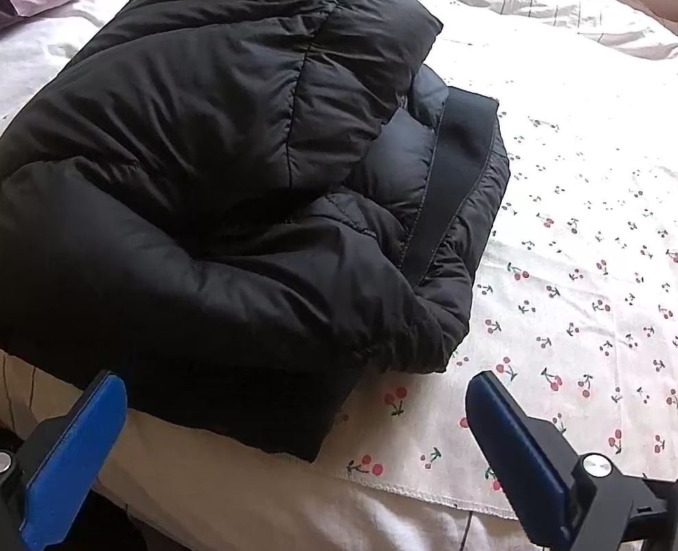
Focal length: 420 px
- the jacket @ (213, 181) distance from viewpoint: 0.206 metres.
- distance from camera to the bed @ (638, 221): 0.388 metres.
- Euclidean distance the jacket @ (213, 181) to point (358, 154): 0.088 metres.
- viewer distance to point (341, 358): 0.206 metres.
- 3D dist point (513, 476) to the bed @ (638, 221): 0.437 metres.
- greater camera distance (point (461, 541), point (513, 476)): Point (461, 541).
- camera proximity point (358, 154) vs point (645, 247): Point (358, 154).
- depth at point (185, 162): 0.202 metres.
